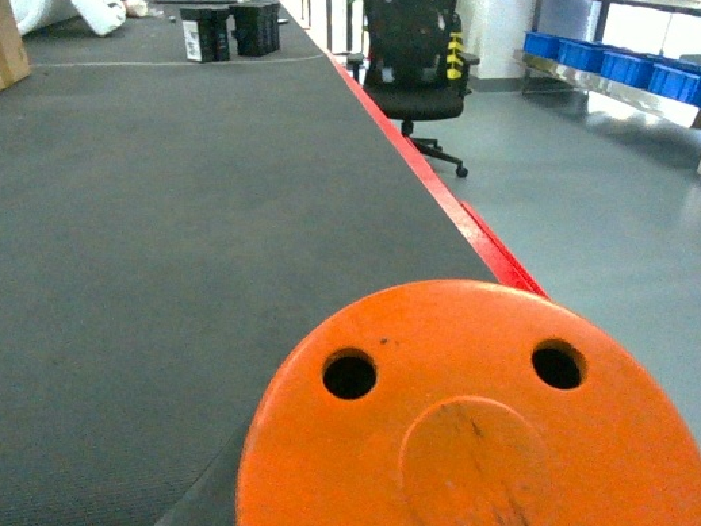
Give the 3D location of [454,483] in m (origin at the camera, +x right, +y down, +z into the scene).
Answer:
(0.013, 0.028, 0.068)

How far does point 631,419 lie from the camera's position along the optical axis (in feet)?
0.236

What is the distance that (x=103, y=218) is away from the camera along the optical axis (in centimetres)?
65.3

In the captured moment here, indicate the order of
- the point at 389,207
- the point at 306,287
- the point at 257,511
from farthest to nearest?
1. the point at 389,207
2. the point at 306,287
3. the point at 257,511

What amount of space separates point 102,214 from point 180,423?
1.252 feet

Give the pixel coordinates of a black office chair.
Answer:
(417, 45)

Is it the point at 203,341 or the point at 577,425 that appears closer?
the point at 577,425

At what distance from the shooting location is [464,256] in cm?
58.3

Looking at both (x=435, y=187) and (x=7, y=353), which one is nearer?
(x=7, y=353)

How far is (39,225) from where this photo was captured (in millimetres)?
635

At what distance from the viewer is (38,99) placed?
3.657 ft

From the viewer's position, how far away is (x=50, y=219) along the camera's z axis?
0.646 m

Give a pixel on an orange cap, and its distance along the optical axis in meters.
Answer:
(478, 456), 0.070 meters

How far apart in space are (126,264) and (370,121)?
59.4 cm

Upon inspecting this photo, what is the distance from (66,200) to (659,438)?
750 mm

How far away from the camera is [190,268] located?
556 mm

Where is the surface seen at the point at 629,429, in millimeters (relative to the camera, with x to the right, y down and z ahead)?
(37, 22, 71)

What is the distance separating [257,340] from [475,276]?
229 mm

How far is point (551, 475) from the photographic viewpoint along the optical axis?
0.068m
